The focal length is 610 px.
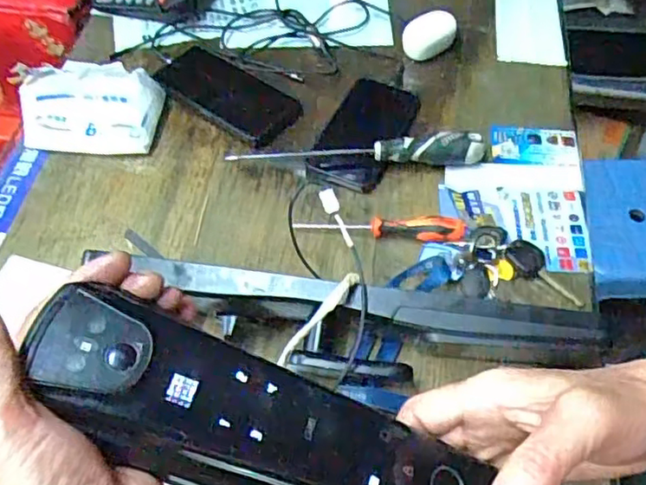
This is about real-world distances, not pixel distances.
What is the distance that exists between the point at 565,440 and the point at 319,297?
0.235 metres

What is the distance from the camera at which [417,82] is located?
720 millimetres

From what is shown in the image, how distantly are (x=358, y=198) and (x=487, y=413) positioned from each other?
338 millimetres

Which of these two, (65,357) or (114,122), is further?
(114,122)

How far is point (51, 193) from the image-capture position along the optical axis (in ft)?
2.091

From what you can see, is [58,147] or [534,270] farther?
[58,147]

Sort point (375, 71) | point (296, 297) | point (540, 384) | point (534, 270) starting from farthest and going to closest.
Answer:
1. point (375, 71)
2. point (534, 270)
3. point (296, 297)
4. point (540, 384)

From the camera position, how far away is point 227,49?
0.758 m

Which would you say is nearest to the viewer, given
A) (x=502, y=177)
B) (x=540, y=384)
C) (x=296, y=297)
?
(x=540, y=384)

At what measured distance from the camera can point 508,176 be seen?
0.625 metres

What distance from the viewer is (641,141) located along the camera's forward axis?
1265mm

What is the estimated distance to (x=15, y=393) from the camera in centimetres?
23.6

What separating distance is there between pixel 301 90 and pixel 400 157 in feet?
0.535

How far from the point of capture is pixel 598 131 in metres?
1.243

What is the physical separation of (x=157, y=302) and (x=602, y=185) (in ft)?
3.064

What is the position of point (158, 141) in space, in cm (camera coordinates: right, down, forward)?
(-18.2, -11.2, 67.8)

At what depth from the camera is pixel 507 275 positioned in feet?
1.806

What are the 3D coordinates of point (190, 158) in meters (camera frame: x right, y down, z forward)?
(-0.144, -0.091, 0.661)

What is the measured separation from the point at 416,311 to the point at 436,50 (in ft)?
1.268

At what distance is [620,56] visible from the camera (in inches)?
43.58

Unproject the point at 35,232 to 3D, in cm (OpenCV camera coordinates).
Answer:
(-28.5, -1.0, 60.5)

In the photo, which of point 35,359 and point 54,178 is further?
point 54,178

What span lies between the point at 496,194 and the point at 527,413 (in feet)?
1.166
